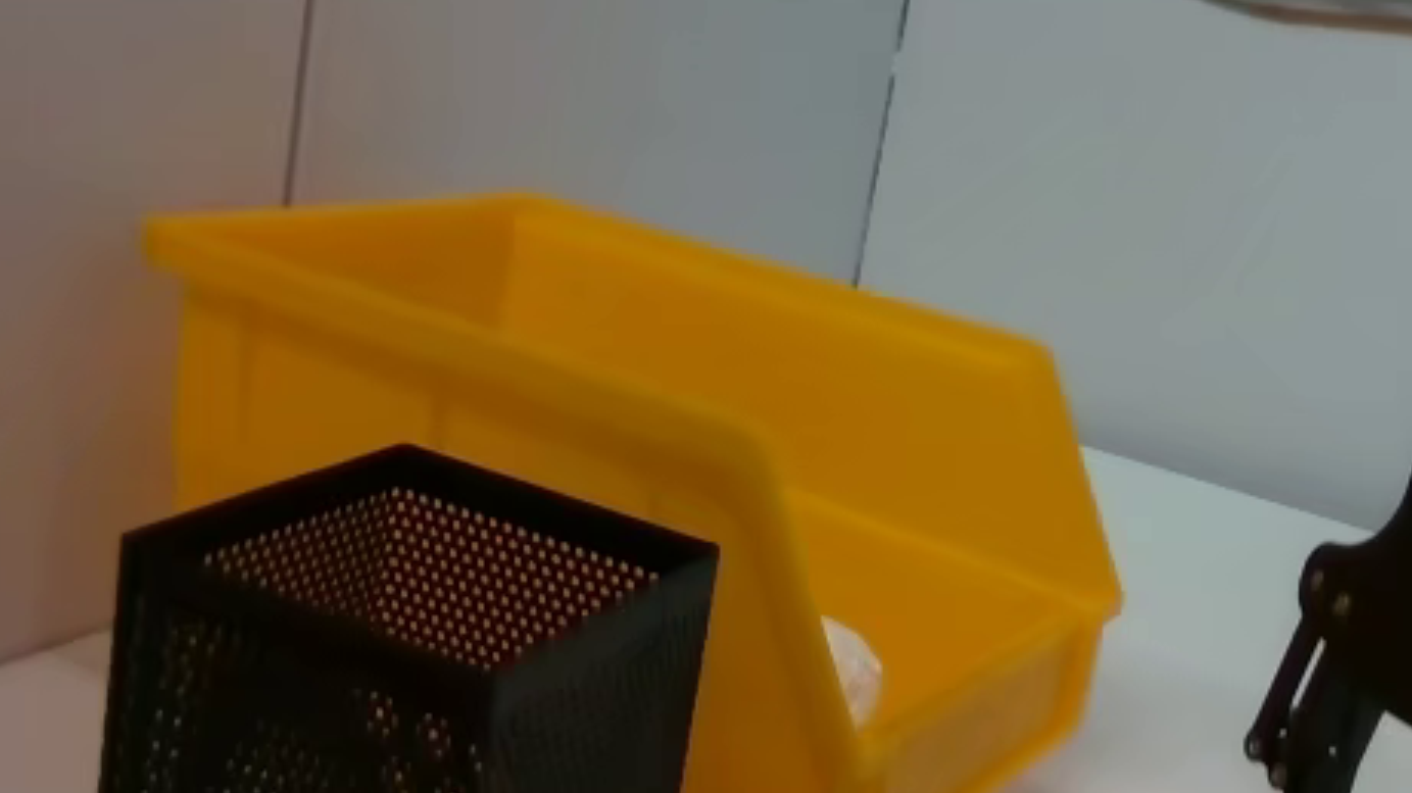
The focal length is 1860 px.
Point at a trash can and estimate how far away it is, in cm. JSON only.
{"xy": [635, 436], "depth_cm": 38.9}
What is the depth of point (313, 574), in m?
0.339
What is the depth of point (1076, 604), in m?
0.475
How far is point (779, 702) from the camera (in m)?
0.375
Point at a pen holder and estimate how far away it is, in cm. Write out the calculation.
Pixel: (390, 770)
Endpoints: (108, 702), (684, 753)
Size in pixels = √((684 − 108)² + (753 − 702)²) = 578 px
Physical size ≈ 9.5 cm
Distance from the camera = focal length × physical size / size in pixels = 1860 × 9.5 / 578 = 30.6 cm
